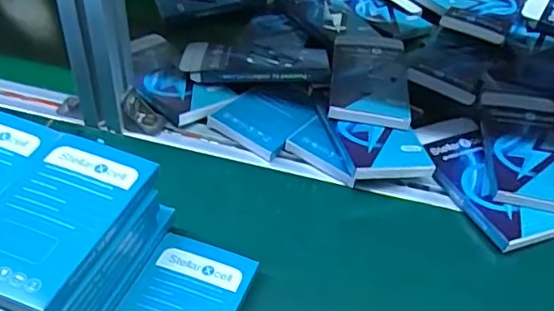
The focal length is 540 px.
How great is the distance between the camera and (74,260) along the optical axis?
0.312 metres

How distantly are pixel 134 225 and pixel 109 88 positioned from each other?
0.588 feet

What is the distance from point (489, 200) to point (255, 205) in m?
0.206

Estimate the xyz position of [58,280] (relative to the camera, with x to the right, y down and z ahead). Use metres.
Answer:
(-0.125, 0.071, 0.300)

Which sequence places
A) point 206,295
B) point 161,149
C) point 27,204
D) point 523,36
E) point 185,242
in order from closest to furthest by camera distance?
point 27,204
point 206,295
point 185,242
point 161,149
point 523,36

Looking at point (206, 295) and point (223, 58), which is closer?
point (206, 295)

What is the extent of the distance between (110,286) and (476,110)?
0.405 m

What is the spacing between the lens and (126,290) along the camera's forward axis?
37.3cm

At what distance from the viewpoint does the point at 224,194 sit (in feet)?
1.569

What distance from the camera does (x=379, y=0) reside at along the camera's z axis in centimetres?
75.5

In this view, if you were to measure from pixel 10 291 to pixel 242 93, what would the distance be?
328 mm

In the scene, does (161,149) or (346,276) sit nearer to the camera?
(346,276)

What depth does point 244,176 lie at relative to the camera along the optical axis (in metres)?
0.503

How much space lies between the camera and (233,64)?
0.588 m

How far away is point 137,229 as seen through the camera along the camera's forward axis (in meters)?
0.371

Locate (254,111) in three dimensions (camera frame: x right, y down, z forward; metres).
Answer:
(-0.023, -0.041, 0.545)

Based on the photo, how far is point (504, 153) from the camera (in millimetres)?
505

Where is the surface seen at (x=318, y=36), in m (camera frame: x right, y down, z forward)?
(0.049, -0.139, 0.669)

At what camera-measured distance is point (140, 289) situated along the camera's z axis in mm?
382

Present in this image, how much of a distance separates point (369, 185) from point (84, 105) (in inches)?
10.89

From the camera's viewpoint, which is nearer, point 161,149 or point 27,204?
point 27,204

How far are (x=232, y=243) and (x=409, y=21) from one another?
44.1 cm

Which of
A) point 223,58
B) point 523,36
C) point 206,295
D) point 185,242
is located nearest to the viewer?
point 206,295
